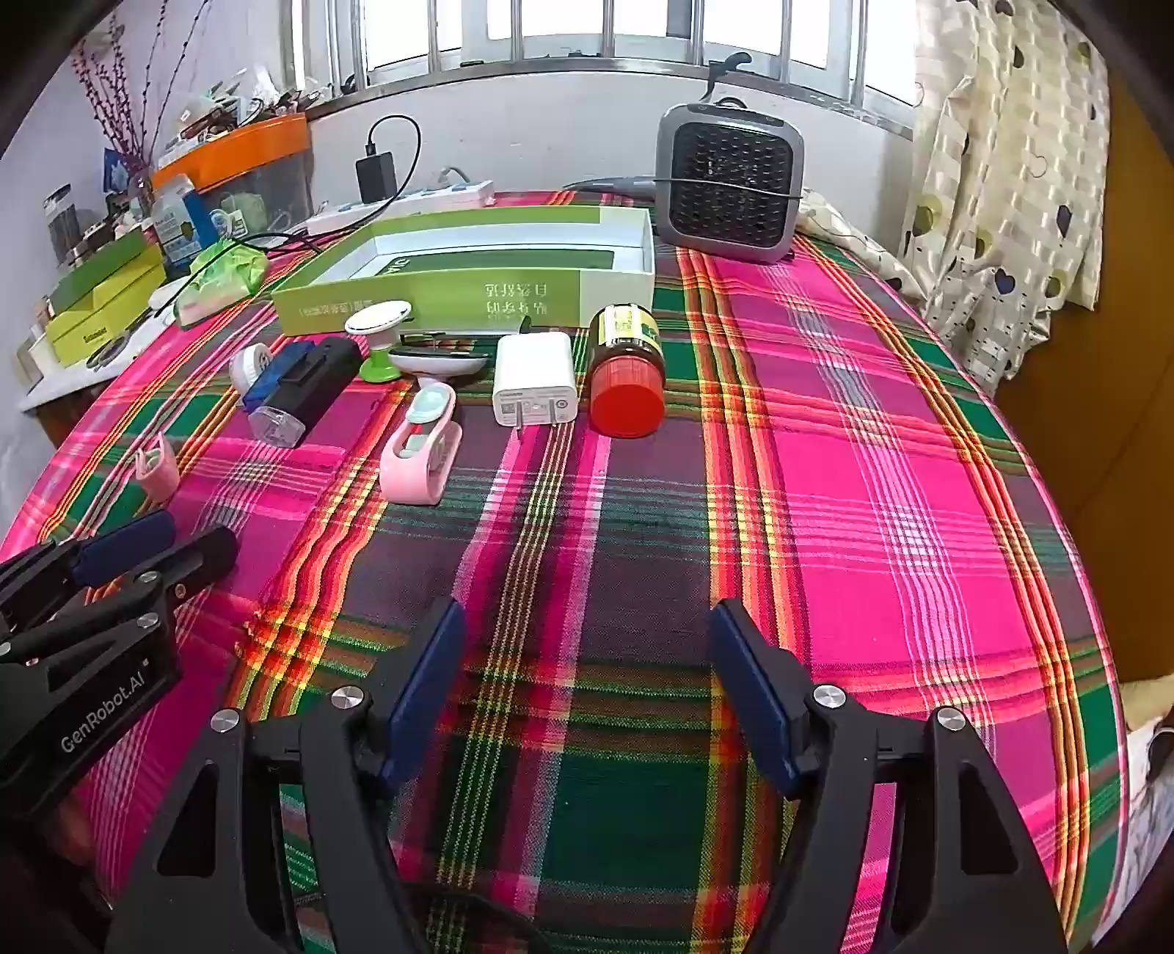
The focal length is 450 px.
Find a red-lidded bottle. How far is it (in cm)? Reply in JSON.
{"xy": [625, 372], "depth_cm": 15.6}
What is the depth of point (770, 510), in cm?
14.9
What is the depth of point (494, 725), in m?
0.102
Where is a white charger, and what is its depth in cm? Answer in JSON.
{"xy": [536, 369], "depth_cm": 17.2}
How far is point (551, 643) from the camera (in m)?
0.118
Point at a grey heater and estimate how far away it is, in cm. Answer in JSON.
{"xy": [727, 164], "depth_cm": 26.0}
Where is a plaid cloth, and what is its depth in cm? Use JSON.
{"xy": [825, 475], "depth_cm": 16.0}
